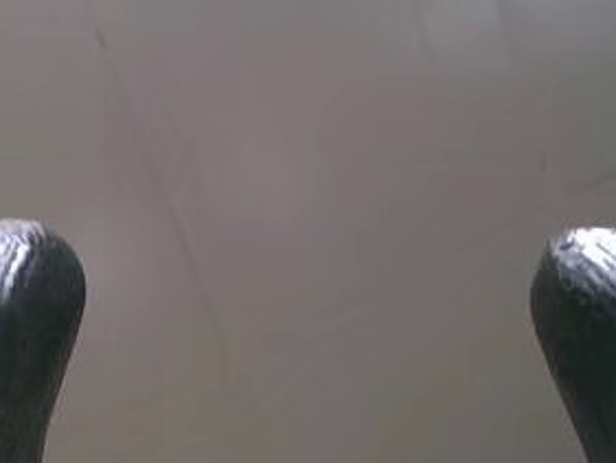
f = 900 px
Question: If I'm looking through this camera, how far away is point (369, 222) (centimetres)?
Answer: Maybe 45.5 centimeters.

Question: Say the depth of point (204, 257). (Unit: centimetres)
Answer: Maybe 42.6 centimeters.

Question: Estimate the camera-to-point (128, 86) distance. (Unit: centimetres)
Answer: Its depth is about 38.7 centimeters.

